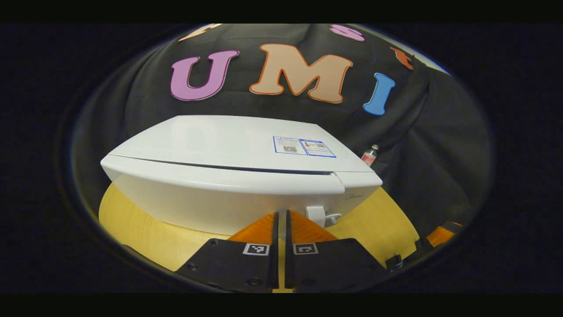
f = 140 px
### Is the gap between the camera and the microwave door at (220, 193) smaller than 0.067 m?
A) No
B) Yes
A

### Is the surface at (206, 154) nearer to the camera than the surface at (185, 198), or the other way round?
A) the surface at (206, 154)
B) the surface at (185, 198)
B

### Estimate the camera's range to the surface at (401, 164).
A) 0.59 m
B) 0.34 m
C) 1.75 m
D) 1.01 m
A

